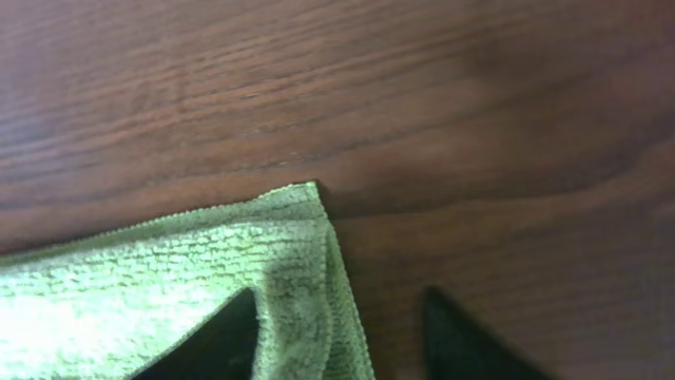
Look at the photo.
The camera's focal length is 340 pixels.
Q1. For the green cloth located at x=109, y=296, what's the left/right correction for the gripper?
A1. From here, 8.1 centimeters to the left.

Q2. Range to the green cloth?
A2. The green cloth sits about 12.1 centimeters away.

